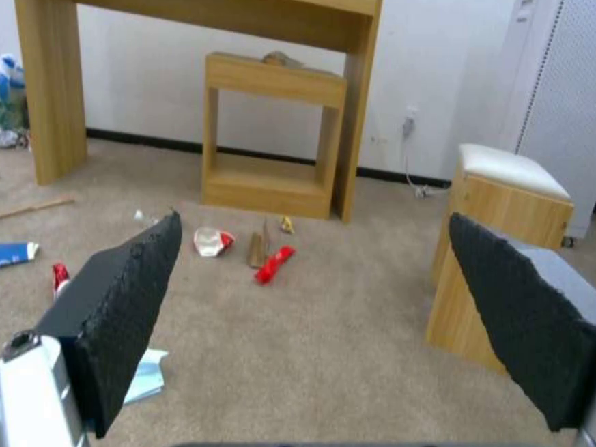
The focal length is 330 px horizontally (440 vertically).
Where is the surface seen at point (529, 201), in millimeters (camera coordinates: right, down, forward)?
(553, -39, 792)

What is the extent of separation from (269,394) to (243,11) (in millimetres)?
1284

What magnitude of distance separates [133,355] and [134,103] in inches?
82.45

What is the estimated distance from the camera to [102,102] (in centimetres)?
186.7

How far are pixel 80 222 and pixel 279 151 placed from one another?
114.7 centimetres

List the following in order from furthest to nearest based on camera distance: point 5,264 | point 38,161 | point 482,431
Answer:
point 38,161
point 5,264
point 482,431

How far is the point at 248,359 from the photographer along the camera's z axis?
0.80m

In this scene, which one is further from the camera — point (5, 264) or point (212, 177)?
point (212, 177)

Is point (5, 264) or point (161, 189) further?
point (161, 189)

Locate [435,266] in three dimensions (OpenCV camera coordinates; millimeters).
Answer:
(511, 120, 1234)

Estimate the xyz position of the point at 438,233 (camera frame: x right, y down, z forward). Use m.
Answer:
(0.681, 0.034, 1.607)

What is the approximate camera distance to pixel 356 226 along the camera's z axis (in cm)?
151.5

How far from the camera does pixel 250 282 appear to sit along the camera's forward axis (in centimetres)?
105.0

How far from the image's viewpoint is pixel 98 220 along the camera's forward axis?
1192 millimetres

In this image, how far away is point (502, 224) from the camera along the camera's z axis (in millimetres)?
825

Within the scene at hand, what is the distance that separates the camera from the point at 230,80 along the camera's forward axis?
1.30 metres

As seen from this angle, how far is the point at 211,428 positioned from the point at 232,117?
1.54 m

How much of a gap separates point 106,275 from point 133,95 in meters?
2.09

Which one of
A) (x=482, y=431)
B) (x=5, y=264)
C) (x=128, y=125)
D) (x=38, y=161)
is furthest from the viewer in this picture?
(x=128, y=125)

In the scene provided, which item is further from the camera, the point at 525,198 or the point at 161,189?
the point at 161,189

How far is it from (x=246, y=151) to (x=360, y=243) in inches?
37.13

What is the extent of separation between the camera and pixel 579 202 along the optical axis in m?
1.65

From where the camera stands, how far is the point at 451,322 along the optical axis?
3.016 feet
